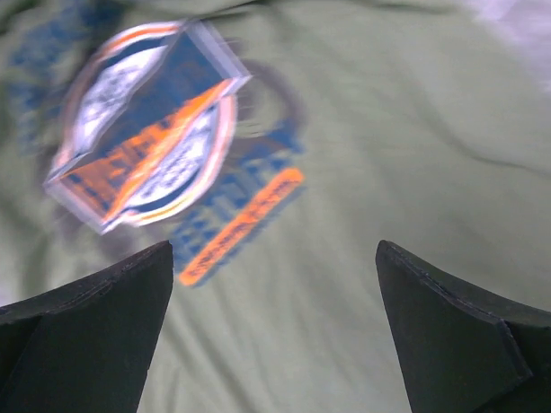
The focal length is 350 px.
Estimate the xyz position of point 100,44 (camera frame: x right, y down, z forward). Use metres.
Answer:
(-0.130, -0.121, 0.264)

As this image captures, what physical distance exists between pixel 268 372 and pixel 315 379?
4.1 centimetres

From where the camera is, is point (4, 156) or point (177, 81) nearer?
point (177, 81)

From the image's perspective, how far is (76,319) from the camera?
0.273 ft

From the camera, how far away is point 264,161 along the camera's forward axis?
0.262 meters

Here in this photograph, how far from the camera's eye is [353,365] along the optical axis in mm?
283

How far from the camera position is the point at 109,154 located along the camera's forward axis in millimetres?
283

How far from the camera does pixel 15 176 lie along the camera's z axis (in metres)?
0.301

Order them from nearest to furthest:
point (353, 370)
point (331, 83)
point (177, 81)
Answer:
point (331, 83), point (177, 81), point (353, 370)

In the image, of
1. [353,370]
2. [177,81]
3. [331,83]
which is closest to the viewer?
[331,83]

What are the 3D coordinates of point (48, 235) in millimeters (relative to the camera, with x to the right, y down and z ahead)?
(-195, 25, 308)

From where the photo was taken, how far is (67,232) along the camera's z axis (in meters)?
0.287

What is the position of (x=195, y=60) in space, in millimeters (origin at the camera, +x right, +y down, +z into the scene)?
(-57, -105, 254)

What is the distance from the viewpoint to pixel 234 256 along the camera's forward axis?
283 millimetres

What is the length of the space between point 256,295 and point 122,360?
186 millimetres

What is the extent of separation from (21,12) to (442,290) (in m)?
0.320

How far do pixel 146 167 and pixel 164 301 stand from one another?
165mm

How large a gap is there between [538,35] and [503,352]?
0.776ft

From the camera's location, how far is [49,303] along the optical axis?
85 mm

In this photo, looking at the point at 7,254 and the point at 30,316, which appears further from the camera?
the point at 7,254

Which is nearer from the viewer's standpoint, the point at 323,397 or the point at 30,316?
the point at 30,316

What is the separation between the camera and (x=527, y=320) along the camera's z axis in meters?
0.065

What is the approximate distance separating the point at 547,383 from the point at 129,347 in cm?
10.5
